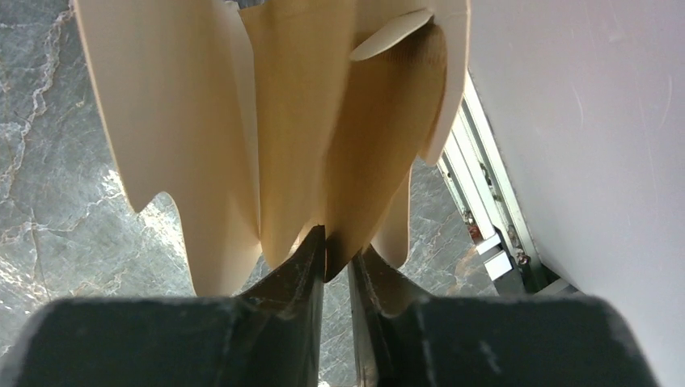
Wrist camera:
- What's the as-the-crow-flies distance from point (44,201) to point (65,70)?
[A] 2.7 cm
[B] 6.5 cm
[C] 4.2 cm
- B
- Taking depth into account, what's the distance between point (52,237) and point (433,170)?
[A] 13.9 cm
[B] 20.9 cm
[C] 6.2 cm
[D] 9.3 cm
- B
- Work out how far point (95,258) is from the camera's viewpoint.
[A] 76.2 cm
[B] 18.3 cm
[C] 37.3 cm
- B
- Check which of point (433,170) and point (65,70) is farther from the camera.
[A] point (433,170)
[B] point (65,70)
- A
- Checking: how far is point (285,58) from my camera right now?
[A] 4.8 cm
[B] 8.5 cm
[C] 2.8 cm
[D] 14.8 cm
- D
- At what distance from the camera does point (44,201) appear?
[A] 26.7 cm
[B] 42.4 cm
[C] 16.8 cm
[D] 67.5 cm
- C
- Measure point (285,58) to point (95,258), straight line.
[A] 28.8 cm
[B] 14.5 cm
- B
